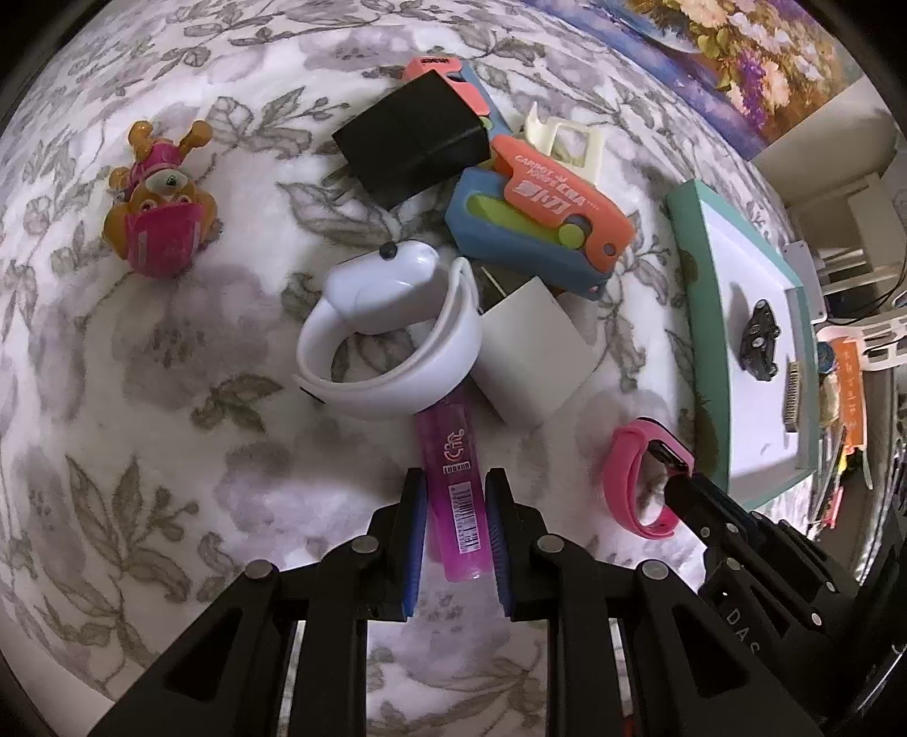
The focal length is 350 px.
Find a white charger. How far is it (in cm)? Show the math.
Location: (533, 352)
Opposite edges: (491, 308), (563, 405)
Size in pixels = √((563 - 491)² + (405 - 308)²) = 121 px
Actual size ≈ 4.0 cm
Depth = focal length × actual size / size in pixels = 350 × 4.0 / 121 = 11.6 cm
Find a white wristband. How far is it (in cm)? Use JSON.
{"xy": [391, 346], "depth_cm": 12.8}
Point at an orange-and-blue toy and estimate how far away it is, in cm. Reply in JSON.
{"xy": [539, 215], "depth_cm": 11.7}
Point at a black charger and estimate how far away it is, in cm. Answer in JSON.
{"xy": [413, 142], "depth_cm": 10.2}
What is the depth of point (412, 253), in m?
0.094
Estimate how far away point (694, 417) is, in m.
0.181
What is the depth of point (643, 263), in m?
0.176
